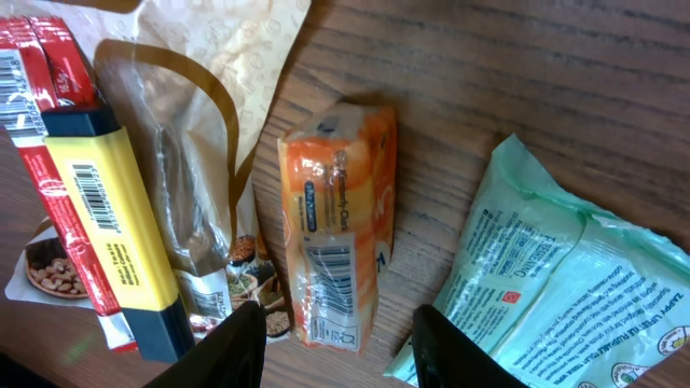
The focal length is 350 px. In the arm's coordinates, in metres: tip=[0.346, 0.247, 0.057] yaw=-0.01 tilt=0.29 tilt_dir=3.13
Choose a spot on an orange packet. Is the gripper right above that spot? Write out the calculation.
Orange packet: at (336, 151)
Going straight down, the gripper lands at: (352, 293)
Gap right in the picture ≈ -0.005 m
Gap up in the picture ≈ 0.044 m
Picture right, in the arm's axes = (cos(yaw), sin(yaw)) = (cos(-0.01), sin(-0.01)) = (1.000, -0.010)
Picture up, in the arm's axes = (-sin(yaw), cos(yaw)) = (0.010, 1.000)
Move = gap right * picture right + gap up * picture up = -0.005 * (1.000, -0.010) + 0.044 * (0.010, 1.000) = (-0.005, 0.044) m
Target = tip + move = (0.346, 0.247) + (-0.005, 0.044) = (0.341, 0.291) m
Distance to move = sqrt((-0.005)^2 + 0.044^2) = 0.044 m
Lined up (within 0.02 m)? 0.044 >= 0.02, so no
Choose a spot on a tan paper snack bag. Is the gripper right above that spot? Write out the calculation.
Tan paper snack bag: at (185, 55)
Going straight down, the gripper lands at: (352, 293)
Gap right in the picture ≈ -0.062 m
Gap up in the picture ≈ 0.065 m
Picture right, in the arm's axes = (cos(yaw), sin(yaw)) = (cos(-0.01), sin(-0.01)) = (1.000, -0.010)
Picture up, in the arm's axes = (-sin(yaw), cos(yaw)) = (0.010, 1.000)
Move = gap right * picture right + gap up * picture up = -0.062 * (1.000, -0.010) + 0.065 * (0.010, 1.000) = (-0.061, 0.066) m
Target = tip + move = (0.346, 0.247) + (-0.061, 0.066) = (0.285, 0.313) m
Distance to move = sqrt((-0.061)^2 + 0.066^2) = 0.090 m
Lined up (within 0.02 m)? 0.090 >= 0.02, so no
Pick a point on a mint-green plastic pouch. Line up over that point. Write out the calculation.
Mint-green plastic pouch: at (564, 294)
Going straight down, the gripper lands at: (352, 293)
Gap right in the picture ≈ 0.064 m
Gap up in the picture ≈ -0.004 m
Picture right, in the arm's axes = (cos(yaw), sin(yaw)) = (cos(-0.01), sin(-0.01)) = (1.000, -0.010)
Picture up, in the arm's axes = (-sin(yaw), cos(yaw)) = (0.010, 1.000)
Move = gap right * picture right + gap up * picture up = 0.064 * (1.000, -0.010) + (-0.004) * (0.010, 1.000) = (0.064, -0.005) m
Target = tip + move = (0.346, 0.247) + (0.064, -0.005) = (0.410, 0.242) m
Distance to move = sqrt(0.064^2 + (-0.005)^2) = 0.064 m
Lined up to begin with (within 0.02 m)? 0.064 >= 0.02, so no
